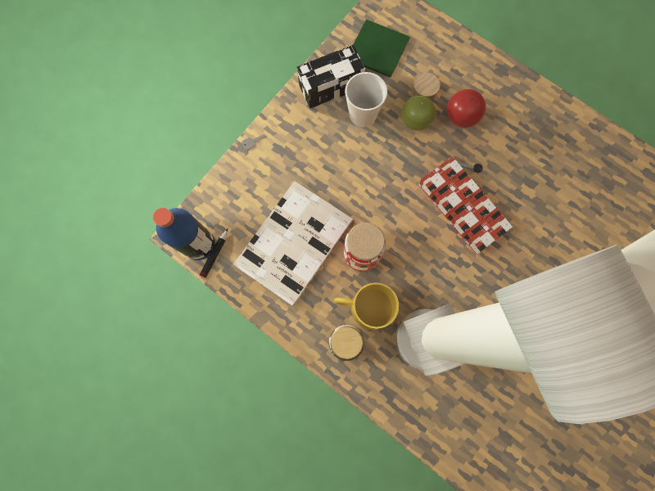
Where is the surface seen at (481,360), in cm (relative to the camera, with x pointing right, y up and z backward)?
(16.5, -12.3, -49.1)

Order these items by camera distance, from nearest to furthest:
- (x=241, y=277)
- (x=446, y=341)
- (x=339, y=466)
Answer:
(x=446, y=341)
(x=241, y=277)
(x=339, y=466)

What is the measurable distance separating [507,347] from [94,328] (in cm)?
155.3

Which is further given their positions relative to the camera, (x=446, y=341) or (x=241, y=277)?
(x=241, y=277)

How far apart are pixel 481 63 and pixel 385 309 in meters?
0.602

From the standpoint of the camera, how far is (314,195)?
0.960 metres

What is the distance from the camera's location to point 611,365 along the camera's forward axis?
0.934 ft

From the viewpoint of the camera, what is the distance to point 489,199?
93.8 cm

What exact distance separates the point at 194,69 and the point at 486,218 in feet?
4.501

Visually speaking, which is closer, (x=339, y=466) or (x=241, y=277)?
(x=241, y=277)

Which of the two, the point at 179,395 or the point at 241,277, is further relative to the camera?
the point at 179,395

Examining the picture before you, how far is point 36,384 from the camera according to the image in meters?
1.559

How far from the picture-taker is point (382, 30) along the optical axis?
105.5 cm

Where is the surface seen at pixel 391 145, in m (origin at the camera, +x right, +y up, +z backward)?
(0.140, 0.219, -1.004)

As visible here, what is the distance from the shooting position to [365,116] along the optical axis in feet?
3.117

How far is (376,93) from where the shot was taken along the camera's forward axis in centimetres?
97.4

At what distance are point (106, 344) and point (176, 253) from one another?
834 mm

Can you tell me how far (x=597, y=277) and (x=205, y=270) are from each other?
76.7 cm

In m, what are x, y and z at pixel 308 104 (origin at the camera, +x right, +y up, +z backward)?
(-0.043, 0.312, -1.018)

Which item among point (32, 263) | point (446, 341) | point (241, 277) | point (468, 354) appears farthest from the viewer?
point (32, 263)

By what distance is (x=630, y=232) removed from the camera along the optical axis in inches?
37.65

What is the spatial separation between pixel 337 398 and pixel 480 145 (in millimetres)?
953

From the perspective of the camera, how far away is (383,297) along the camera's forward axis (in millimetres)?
930
